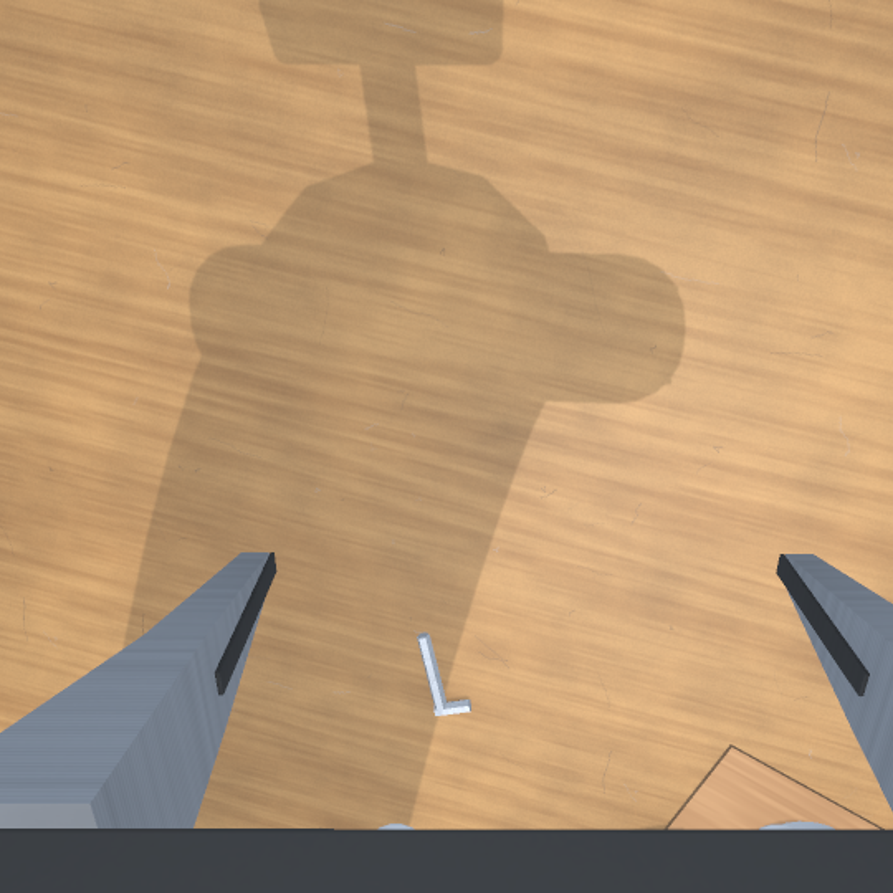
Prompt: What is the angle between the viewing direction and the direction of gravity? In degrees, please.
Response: 16

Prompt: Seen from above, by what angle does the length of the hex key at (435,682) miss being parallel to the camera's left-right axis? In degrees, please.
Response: 77

